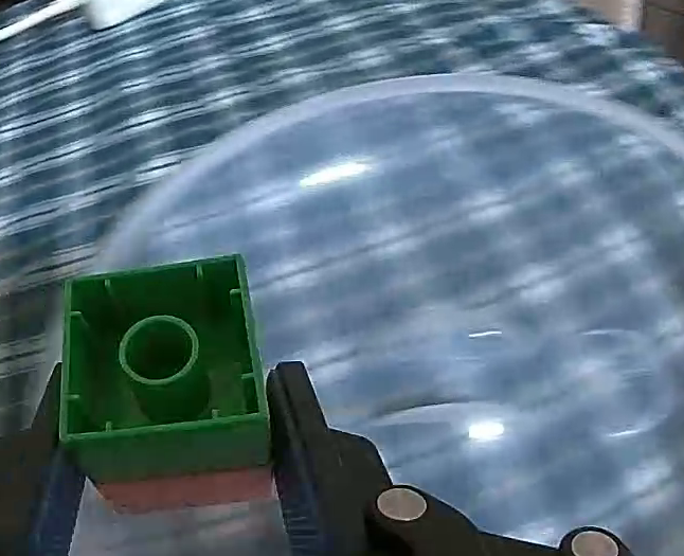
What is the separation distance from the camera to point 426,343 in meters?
0.186

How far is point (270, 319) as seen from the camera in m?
0.198

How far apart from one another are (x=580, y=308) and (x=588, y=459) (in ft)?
0.157

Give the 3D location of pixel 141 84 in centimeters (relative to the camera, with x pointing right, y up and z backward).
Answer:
(-9.5, 9.4, -29.4)

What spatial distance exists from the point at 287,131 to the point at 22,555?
167mm

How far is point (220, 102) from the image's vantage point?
274mm

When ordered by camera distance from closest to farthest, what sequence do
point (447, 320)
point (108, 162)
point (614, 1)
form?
point (447, 320) < point (108, 162) < point (614, 1)

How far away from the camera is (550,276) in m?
0.197

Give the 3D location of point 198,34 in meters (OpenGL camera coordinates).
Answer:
(-0.072, 0.128, -0.320)

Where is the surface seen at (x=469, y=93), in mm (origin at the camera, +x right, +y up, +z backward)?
(47, 63, -220)

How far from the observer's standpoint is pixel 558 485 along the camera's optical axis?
0.509 feet

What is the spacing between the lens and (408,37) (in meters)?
0.294

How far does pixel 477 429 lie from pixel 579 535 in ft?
0.284

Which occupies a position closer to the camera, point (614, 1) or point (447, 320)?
point (447, 320)

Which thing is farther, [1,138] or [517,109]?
[1,138]

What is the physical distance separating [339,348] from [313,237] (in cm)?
4.5

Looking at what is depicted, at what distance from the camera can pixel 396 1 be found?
0.317m

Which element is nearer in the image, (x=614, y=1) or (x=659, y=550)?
(x=659, y=550)

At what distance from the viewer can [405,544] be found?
7.8 centimetres

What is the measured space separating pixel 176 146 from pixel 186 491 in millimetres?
176

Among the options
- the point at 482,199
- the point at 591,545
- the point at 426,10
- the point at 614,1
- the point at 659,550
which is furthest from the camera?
the point at 614,1

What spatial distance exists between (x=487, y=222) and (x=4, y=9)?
1.188 feet

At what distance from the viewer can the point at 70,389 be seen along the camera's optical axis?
9.5cm
